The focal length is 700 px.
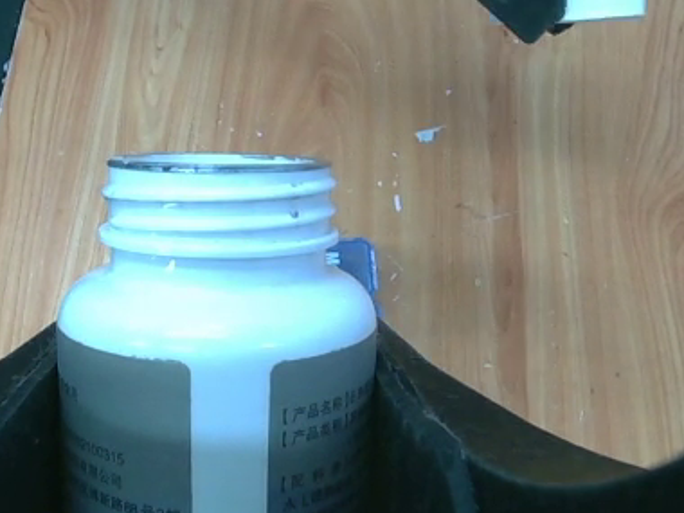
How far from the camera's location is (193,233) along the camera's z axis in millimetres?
90

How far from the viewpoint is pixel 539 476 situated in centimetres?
6.6

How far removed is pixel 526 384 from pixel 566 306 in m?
0.04

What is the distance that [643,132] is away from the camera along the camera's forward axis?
1.249 feet

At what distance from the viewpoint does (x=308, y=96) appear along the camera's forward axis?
367 mm

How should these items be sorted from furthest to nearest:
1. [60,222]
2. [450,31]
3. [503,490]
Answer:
[450,31], [60,222], [503,490]

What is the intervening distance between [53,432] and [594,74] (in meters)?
0.36

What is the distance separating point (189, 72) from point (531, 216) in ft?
0.62

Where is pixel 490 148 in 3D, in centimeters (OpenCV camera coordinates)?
(7.5, -5.6, 36.9)

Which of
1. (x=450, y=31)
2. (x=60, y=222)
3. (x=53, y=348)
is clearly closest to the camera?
(x=53, y=348)

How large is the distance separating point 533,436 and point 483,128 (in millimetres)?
304

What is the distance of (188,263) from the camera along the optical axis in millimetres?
92

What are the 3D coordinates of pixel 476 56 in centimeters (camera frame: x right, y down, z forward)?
(7.1, -10.8, 38.5)

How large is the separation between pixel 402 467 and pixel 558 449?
2.2cm

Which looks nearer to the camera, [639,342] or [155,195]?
[155,195]

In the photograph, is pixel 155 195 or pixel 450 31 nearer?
pixel 155 195

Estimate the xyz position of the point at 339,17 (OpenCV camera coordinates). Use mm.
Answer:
(-2, -132, 385)

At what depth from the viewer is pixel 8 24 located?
0.36m

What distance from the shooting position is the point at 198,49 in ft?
1.21

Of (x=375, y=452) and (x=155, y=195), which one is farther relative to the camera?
(x=375, y=452)

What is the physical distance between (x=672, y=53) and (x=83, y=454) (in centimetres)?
39.5

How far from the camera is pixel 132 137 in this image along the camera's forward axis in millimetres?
349

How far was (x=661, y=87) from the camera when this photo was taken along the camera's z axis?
39.1cm
